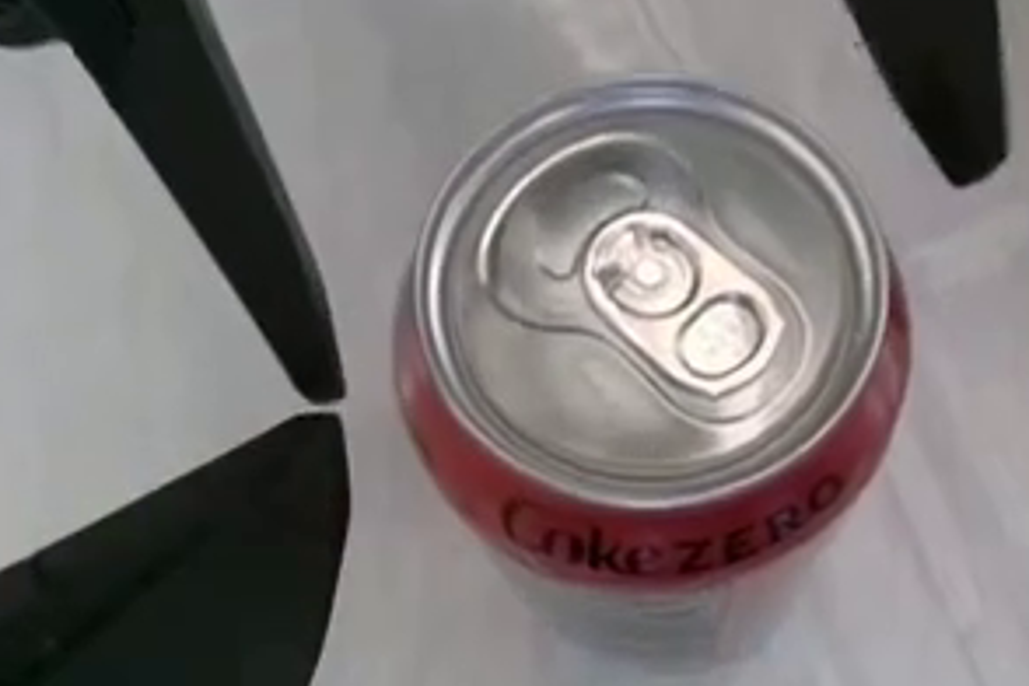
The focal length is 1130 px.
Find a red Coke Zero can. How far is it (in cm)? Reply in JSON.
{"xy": [652, 365], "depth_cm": 12.4}
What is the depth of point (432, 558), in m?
0.240
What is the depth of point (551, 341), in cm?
12.6
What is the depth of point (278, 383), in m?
0.258
